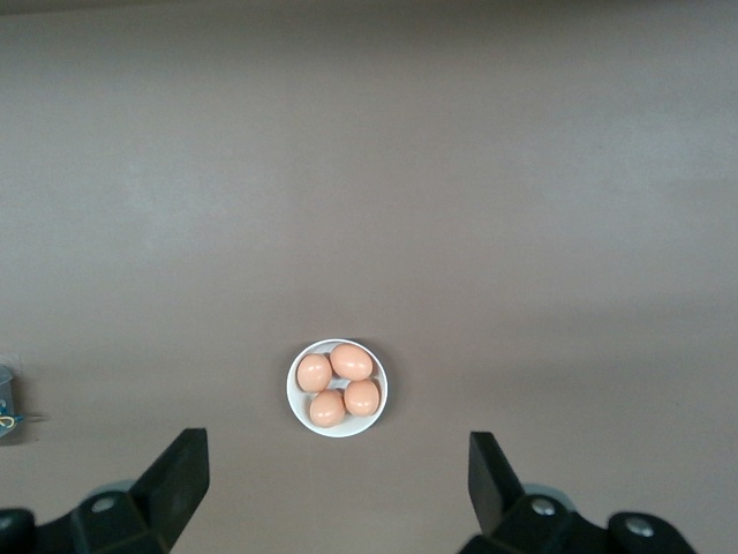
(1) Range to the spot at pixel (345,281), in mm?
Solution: Approximately 557 millimetres.
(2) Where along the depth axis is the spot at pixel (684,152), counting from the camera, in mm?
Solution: It's about 530 millimetres away.
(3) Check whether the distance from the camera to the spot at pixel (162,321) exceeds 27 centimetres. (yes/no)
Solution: Yes
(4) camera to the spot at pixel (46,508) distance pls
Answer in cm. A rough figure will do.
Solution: About 60 centimetres from the camera.
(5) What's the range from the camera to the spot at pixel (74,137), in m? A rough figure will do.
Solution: 0.55 metres or so.
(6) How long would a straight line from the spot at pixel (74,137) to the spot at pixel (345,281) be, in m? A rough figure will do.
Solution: Looks like 0.38 metres.
